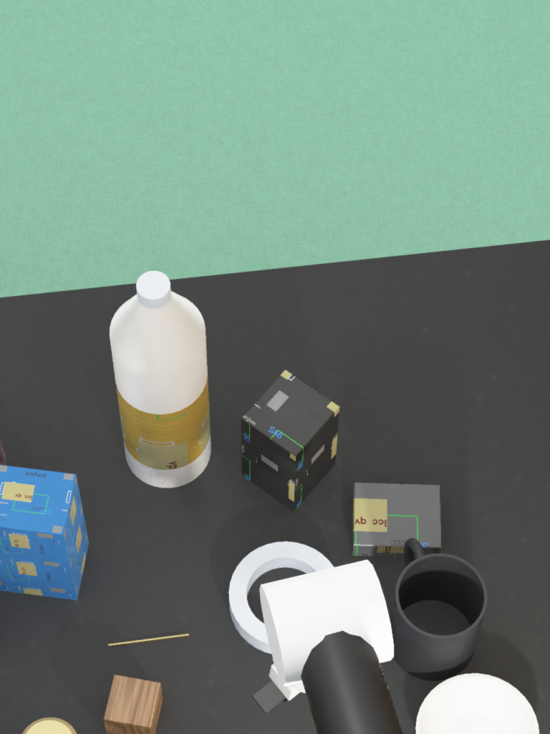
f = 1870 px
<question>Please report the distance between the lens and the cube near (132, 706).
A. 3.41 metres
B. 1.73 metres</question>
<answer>B. 1.73 metres</answer>
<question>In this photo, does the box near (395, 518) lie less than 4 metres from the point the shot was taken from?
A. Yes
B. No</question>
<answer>A. Yes</answer>
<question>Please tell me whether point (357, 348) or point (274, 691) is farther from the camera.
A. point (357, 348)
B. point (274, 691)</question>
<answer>A. point (357, 348)</answer>
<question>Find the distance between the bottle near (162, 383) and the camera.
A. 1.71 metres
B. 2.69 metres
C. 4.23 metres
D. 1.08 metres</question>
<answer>A. 1.71 metres</answer>
